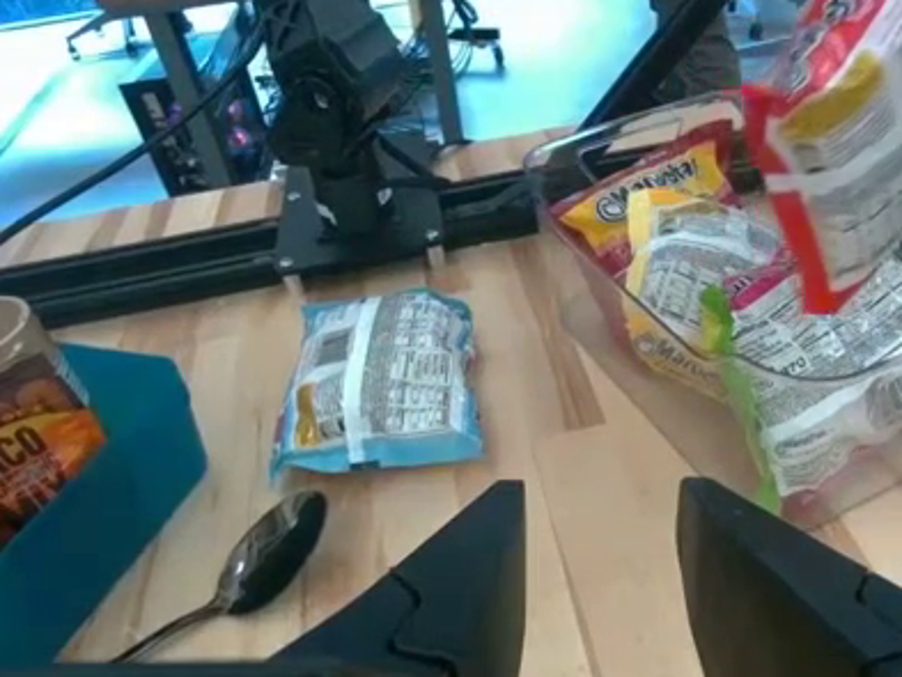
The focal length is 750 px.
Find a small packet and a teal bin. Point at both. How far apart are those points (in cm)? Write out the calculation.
Small packet: pixel (379, 400), depth ~ 39.4 cm
Teal bin: pixel (17, 616), depth ~ 31.4 cm
Offset across the image ~ 16.5 cm
Depth offset = 39.4 - 31.4 = 8.0 cm
Straight-line distance = sqrt(offset across the image**2 + depth offset**2) = sqrt(16.5**2 + 8.0**2) = 18.3 cm
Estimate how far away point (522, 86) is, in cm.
308.1
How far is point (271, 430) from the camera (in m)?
0.443
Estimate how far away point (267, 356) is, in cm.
49.7
